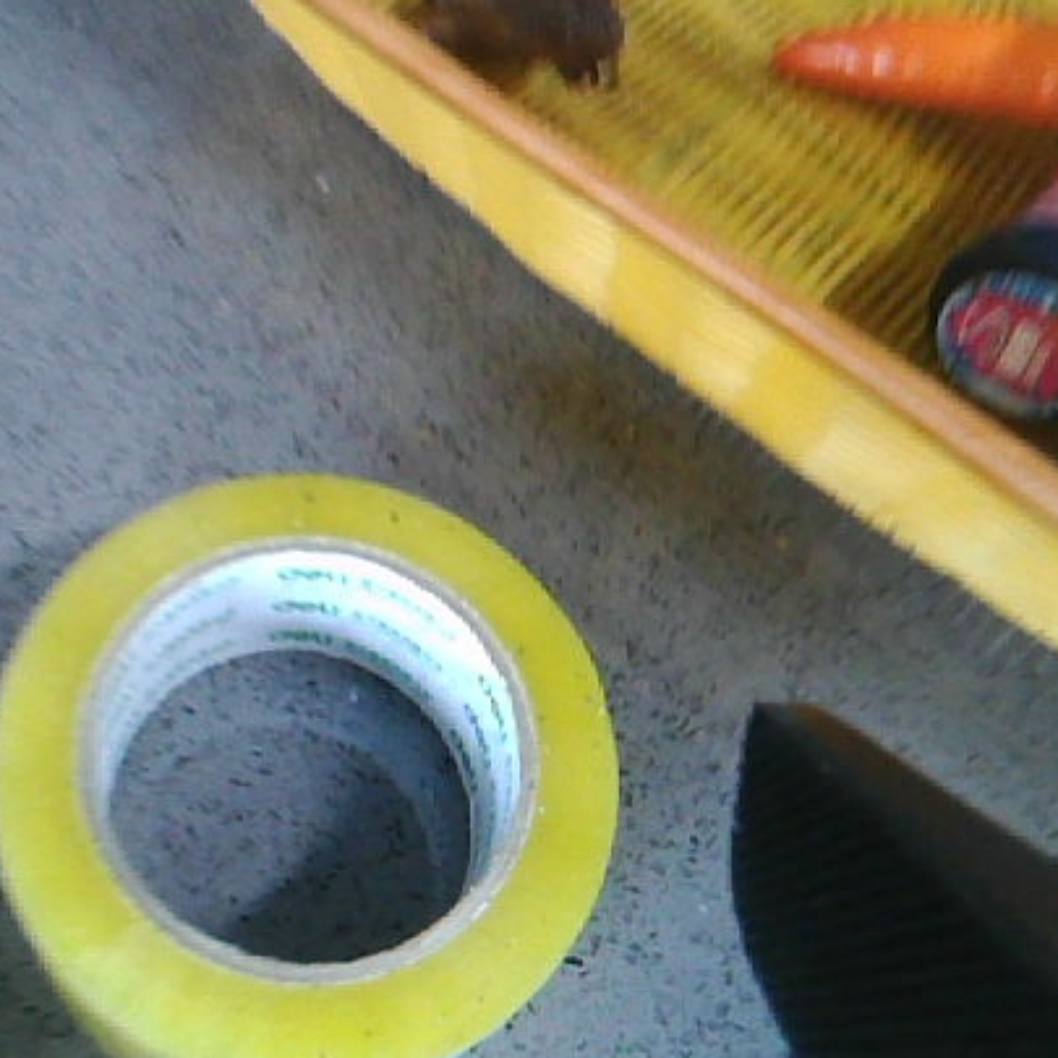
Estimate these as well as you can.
Query: The tape would fall on which page of a book spread, right or left, if the image is printed mirrored?
Result: right
Query: After turning this image 90 degrees to the left, is the tape in the bottom or top half?
Result: bottom
Query: Which side of the photo is the yellow basket at [753, 223] not on, right or left?
Result: left
